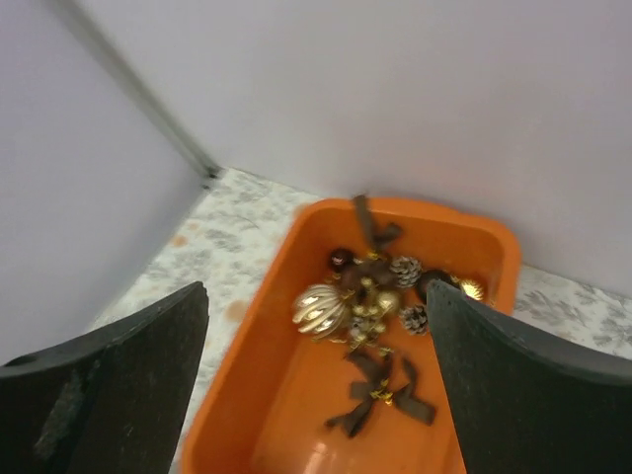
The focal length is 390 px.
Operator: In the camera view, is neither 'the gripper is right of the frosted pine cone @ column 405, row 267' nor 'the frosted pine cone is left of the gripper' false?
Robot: No
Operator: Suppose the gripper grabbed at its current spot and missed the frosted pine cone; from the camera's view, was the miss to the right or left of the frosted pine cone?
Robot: Left
